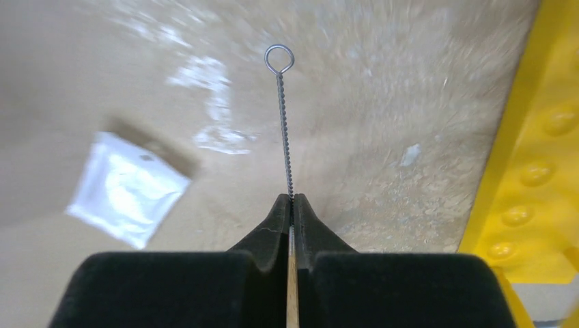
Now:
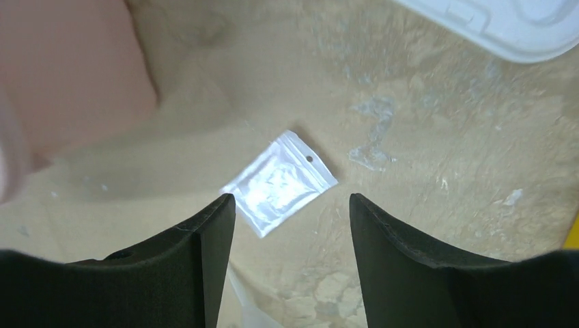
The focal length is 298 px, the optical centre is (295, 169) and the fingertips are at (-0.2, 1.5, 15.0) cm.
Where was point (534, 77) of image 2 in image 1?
out of view
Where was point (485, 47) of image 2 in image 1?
out of view
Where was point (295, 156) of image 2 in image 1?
[128, 159]
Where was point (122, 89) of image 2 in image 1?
out of view
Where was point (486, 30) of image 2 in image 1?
out of view
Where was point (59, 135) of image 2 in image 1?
out of view
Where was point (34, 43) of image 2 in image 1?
out of view
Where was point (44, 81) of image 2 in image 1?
out of view
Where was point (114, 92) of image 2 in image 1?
out of view
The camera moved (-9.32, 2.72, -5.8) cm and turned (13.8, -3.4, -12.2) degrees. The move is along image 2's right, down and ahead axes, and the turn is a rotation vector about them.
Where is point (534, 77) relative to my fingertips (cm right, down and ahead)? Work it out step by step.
In image 1: out of view, so can't triangulate
Depth ≈ 19.6 cm
Right of the camera ≈ 16.0 cm
Down from the camera ≈ -6.1 cm
Offset = (right, down, depth) − fingertips = (16.0, -6.1, 19.6) − (-0.2, 1.5, 15.0) = (16.2, -7.6, 4.6) cm
Between the fingers? no
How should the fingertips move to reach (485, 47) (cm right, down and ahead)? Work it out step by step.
In image 1: out of view, so can't triangulate
Depth ≈ 18.9 cm
Right of the camera ≈ 12.3 cm
Down from the camera ≈ -7.8 cm
Offset = (right, down, depth) − fingertips = (12.3, -7.8, 18.9) − (-0.2, 1.5, 15.0) = (12.5, -9.3, 3.9) cm
Between the fingers? no
